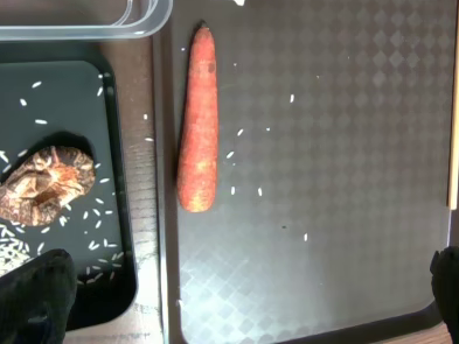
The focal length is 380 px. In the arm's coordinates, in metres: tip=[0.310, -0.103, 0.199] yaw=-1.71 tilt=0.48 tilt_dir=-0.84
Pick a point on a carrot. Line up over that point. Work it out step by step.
Carrot: at (199, 149)
Where the gripper would land: (170, 153)
Error right in the picture ≈ 0.019 m
Error up in the picture ≈ 0.005 m
Picture right, in the arm's axes = (cos(yaw), sin(yaw)) = (cos(-1.71), sin(-1.71)) = (-0.139, -0.990)
Picture up, in the arm's axes = (-sin(yaw), cos(yaw)) = (0.990, -0.139)
Move = error right × picture right + error up × picture up = 0.019 × (-0.139, -0.990) + 0.005 × (0.990, -0.139) = (0.002, -0.020) m
New position = tip + move = (0.310, -0.103) + (0.002, -0.020) = (0.312, -0.123) m
Length of the move = √(0.002² + (-0.020)²) = 0.02010 m
Lined up before moving (within 0.02 m)? 0.02010 ≥ 0.02, so no
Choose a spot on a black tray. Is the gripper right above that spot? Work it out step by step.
Black tray: at (294, 266)
Where the gripper would land: (170, 153)
Error right in the picture ≈ 0.108 m
Error up in the picture ≈ -0.105 m
Picture right, in the arm's axes = (cos(yaw), sin(yaw)) = (cos(-1.71), sin(-1.71)) = (-0.139, -0.990)
Picture up, in the arm's axes = (-sin(yaw), cos(yaw)) = (0.990, -0.139)
Move = error right × picture right + error up × picture up = 0.108 × (-0.139, -0.990) + (-0.105) × (0.990, -0.139) = (-0.119, -0.092) m
New position = tip + move = (0.310, -0.103) + (-0.119, -0.092) = (0.191, -0.195) m
Length of the move = √((-0.119)² + (-0.092)²) = 0.150 m
Lined up (within 0.02 m)? 0.150 ≥ 0.02, so no
